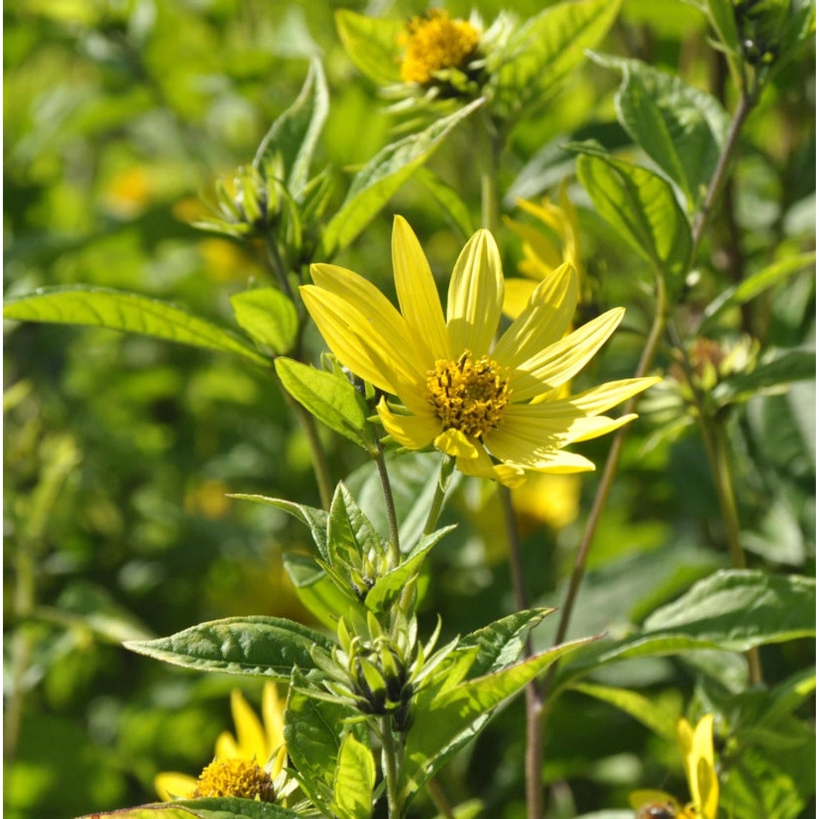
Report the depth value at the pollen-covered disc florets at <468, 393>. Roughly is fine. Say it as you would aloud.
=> thirty-three centimetres
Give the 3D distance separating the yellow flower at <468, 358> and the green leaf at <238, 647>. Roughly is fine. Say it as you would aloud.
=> eight centimetres
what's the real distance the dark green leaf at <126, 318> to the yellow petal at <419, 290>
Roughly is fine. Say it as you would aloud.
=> six centimetres
